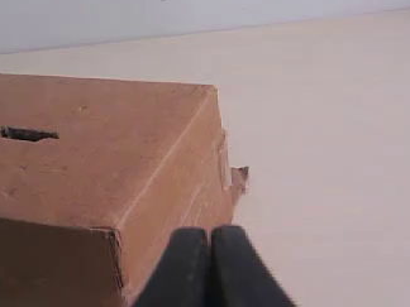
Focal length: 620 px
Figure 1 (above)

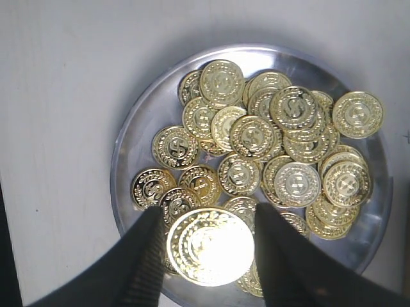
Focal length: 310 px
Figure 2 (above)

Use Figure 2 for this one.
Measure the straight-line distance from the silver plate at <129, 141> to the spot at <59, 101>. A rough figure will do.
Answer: 0.07 m.
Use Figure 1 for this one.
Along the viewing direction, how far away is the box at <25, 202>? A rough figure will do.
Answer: 0.31 m.
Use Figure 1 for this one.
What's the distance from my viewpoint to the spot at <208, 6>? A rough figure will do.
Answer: 0.69 m.
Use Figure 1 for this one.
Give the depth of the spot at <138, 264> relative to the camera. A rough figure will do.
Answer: 0.31 m.
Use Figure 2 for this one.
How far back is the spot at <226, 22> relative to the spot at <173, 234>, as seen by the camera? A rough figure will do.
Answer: 0.13 m.
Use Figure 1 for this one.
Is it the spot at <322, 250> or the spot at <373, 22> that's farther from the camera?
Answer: The spot at <373, 22>.
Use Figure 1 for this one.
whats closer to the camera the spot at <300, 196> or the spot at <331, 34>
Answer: The spot at <300, 196>.
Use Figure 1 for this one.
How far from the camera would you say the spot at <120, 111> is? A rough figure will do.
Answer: 0.36 m.
